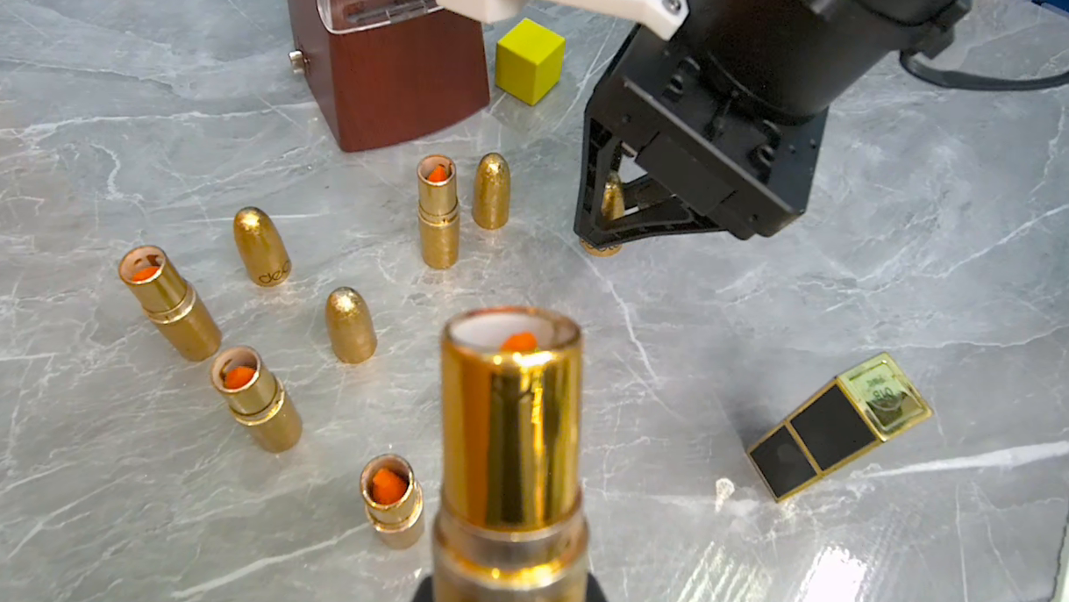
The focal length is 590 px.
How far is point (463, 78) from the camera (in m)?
0.328
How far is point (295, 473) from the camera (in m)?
0.237
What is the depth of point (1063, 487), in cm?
25.8
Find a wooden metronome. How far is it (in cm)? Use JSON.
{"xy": [391, 58], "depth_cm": 29.5}
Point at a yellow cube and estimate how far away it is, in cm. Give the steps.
Location: (531, 47)
Edge pixels: (497, 43), (560, 78)
Size in the image = sqrt((560 - 497)**2 + (78 - 43)**2) = 72 px
Actual size ~ 4.1 cm
Distance = focal length * actual size / size in the image = 590 * 4.1 / 72 = 33.6 cm
